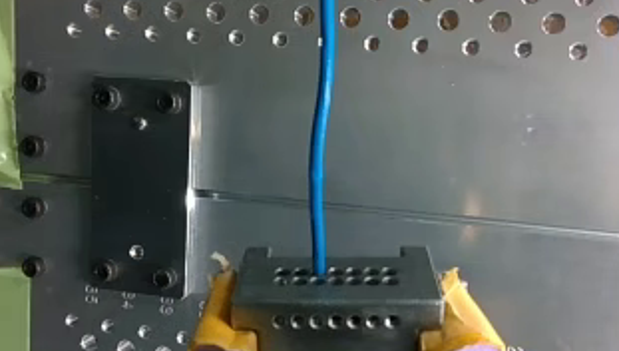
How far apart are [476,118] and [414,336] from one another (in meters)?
0.146

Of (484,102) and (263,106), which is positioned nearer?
(484,102)

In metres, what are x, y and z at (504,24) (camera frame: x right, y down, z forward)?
(0.077, -0.059, 0.239)

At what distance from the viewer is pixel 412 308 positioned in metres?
0.114

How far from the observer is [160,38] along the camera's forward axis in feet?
0.901

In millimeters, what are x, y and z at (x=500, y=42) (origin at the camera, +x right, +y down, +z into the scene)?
(76, -52, 239)

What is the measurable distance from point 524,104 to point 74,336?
0.777ft

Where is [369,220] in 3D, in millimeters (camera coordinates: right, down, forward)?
(26, 19, 257)

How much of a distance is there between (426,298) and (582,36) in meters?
0.162

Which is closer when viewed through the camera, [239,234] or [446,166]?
[446,166]

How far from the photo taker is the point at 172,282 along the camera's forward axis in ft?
0.907

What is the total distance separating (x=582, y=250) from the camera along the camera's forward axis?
23.7cm

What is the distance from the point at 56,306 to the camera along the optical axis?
0.300 metres

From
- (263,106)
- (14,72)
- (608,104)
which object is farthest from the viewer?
(14,72)

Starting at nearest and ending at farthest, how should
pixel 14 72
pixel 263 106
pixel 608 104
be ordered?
pixel 608 104 < pixel 263 106 < pixel 14 72

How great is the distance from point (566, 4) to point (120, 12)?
0.621 ft

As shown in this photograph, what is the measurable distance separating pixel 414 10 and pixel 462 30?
21mm

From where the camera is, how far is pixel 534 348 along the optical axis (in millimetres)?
244

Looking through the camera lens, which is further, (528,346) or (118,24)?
(118,24)

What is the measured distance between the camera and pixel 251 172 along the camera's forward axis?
26.9 cm

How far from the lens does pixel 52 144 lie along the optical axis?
29.3 cm

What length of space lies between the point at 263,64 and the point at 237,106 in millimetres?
22

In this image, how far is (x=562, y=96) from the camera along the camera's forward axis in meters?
0.235
